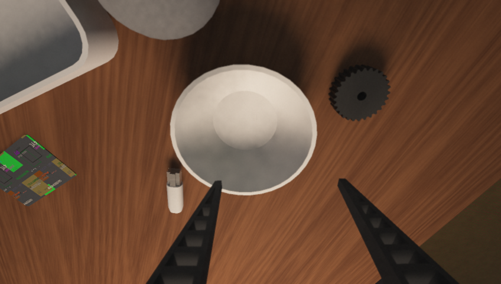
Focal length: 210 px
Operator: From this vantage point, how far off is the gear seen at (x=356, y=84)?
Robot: Around 15.2 centimetres.
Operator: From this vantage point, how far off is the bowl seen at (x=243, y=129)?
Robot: Around 18.2 centimetres.
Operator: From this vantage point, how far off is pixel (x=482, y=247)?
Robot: Around 169.5 centimetres.
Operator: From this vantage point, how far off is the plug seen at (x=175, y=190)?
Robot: Around 20.6 centimetres.
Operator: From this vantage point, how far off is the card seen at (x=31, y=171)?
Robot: Around 21.2 centimetres.
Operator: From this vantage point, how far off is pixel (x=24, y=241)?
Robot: Around 26.8 centimetres.
